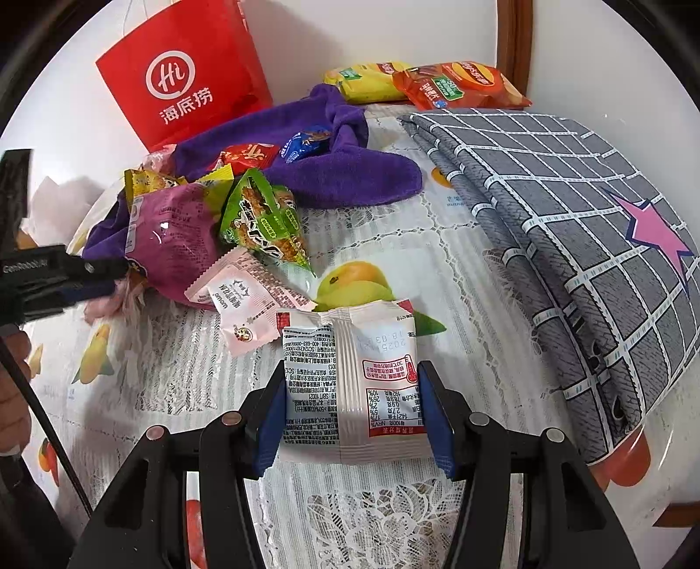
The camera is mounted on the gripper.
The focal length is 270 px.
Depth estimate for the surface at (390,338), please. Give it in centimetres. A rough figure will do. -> I'd estimate 12cm.
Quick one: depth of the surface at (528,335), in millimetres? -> Somewhere near 123mm.
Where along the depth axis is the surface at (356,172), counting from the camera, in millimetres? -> 177mm, roughly.
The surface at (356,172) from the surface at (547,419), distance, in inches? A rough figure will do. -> That's roughly 8in.
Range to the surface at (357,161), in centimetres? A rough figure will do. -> 17cm, roughly.
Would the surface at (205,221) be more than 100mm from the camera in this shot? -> yes
